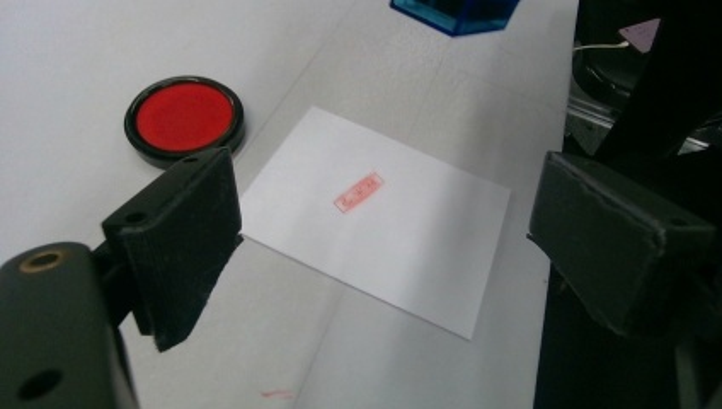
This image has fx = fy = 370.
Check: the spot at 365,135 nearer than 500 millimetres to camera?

yes

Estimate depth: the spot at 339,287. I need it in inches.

~7.8 inches

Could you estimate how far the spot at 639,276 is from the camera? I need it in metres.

~0.066 metres

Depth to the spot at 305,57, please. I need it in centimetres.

~28.4 centimetres

